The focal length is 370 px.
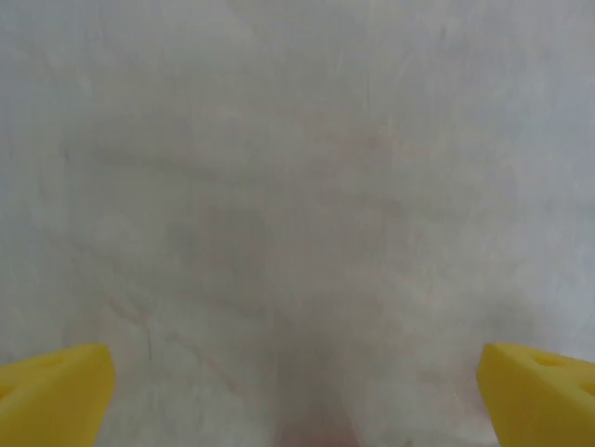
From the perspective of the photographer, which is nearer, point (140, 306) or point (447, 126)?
point (140, 306)

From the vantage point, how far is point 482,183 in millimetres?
130

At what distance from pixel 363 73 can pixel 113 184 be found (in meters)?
0.088

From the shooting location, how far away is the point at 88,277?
10.5cm

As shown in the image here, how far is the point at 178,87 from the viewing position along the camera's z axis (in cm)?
11.2

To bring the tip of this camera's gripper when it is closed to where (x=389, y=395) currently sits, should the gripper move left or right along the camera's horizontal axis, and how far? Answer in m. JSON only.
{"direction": "right", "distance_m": 0.031}

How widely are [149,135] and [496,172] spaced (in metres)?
0.120

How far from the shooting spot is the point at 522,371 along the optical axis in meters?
0.077

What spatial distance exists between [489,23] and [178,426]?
173 mm

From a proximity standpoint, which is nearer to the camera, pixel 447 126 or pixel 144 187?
pixel 144 187

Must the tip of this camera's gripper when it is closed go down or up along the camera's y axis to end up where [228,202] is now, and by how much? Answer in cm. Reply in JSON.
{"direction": "up", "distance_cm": 4.2}

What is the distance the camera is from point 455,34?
131 millimetres

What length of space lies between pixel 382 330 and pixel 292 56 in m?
0.095

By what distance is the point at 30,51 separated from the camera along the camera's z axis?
0.104 m

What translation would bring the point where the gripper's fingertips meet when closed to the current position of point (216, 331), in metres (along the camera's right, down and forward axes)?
(-0.024, -0.003, 0.018)

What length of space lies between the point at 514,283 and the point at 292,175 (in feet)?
0.294

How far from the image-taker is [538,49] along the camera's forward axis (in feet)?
0.450

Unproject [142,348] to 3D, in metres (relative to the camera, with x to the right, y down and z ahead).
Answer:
(-0.044, 0.036, 0.107)

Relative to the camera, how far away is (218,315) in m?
0.111

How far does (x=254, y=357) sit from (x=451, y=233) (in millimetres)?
79

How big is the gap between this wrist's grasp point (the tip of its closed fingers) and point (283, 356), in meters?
0.023

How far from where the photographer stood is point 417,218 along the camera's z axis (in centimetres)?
12.5

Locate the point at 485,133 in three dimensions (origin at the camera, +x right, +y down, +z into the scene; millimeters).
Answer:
(70, -33, 131)

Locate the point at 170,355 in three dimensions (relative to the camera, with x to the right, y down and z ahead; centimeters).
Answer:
(-3.6, 3.9, 10.8)

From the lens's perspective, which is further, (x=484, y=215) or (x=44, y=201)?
(x=484, y=215)
